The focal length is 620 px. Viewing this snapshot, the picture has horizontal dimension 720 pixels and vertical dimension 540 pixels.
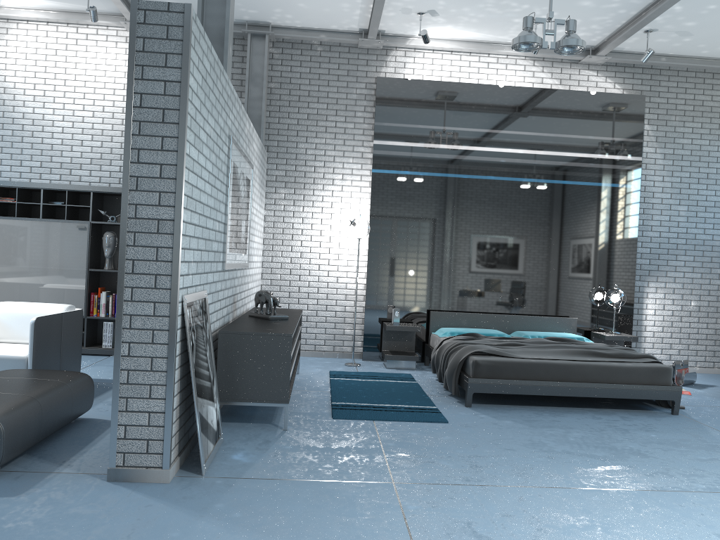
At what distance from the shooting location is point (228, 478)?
11.1 feet

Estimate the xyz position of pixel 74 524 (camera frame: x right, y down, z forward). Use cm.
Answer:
(-124, 111, 271)

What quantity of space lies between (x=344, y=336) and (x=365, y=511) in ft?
15.8

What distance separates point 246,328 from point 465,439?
177cm

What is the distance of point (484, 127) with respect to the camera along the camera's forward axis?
305 inches

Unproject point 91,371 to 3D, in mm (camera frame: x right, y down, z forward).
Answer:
(-2643, 1001, 6143)

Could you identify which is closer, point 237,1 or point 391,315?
point 237,1

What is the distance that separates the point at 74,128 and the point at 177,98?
16.7ft

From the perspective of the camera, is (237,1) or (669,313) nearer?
(237,1)

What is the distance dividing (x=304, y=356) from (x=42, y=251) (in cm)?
324

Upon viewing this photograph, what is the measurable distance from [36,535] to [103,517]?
29 cm

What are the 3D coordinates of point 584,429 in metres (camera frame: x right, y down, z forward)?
(1.74, 1.24, 4.83)

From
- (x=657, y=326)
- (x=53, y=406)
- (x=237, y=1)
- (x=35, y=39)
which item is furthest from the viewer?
(x=657, y=326)

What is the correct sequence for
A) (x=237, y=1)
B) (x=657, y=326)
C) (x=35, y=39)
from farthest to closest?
(x=657, y=326)
(x=35, y=39)
(x=237, y=1)

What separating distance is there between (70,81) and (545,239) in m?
6.14

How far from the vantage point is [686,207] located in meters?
8.06

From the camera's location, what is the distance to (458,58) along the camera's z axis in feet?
25.8

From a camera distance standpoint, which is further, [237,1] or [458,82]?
[458,82]

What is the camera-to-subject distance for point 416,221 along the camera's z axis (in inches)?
303

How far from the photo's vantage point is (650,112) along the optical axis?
26.3 feet

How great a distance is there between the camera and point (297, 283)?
25.5ft

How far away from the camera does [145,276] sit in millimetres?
3243

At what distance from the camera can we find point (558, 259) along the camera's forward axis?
7.81 m
